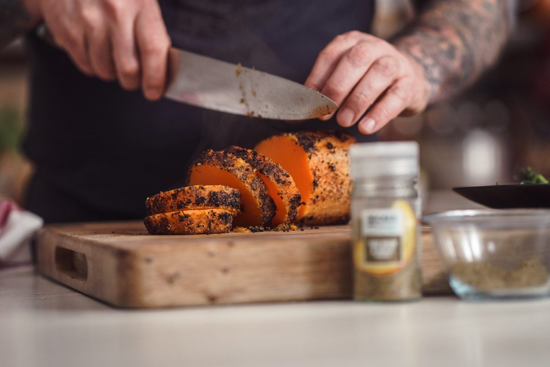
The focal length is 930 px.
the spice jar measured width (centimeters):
4.4
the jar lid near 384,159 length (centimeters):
4.4
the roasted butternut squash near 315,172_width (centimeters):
6.7
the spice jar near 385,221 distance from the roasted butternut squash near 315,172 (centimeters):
25.4
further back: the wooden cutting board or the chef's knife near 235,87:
chef's knife
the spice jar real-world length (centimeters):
10.4
